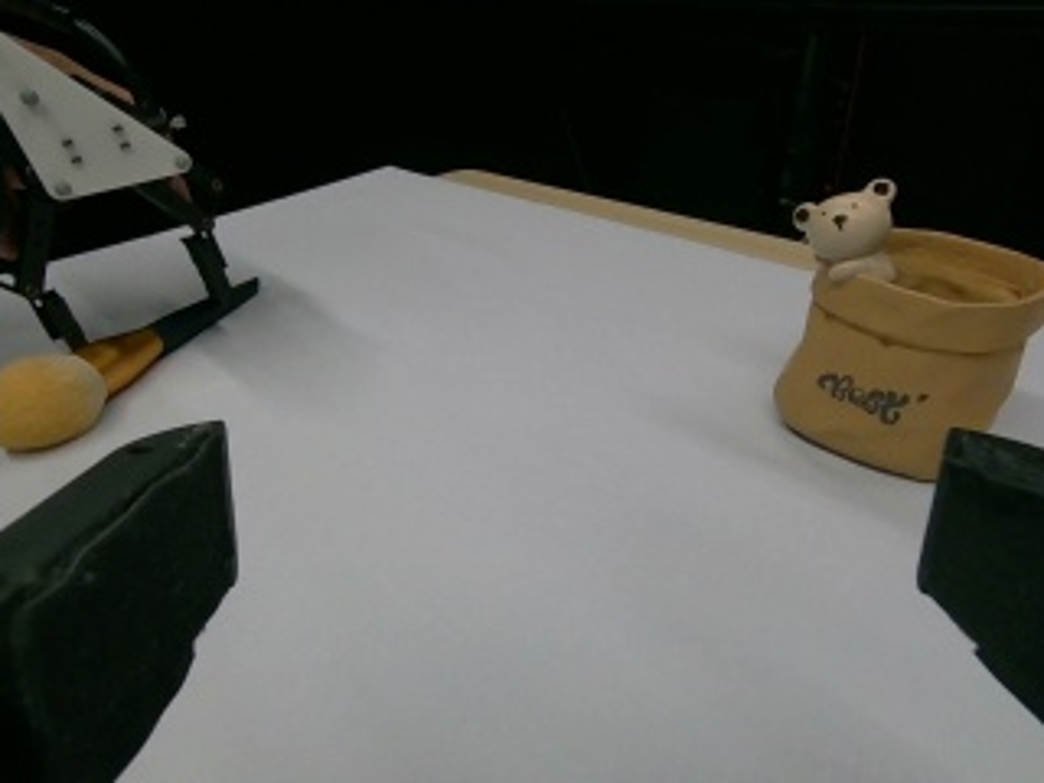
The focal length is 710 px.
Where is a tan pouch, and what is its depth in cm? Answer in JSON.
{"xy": [902, 367], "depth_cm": 25.3}
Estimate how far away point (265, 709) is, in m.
0.205
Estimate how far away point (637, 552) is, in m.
0.249
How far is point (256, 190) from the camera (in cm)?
96.8
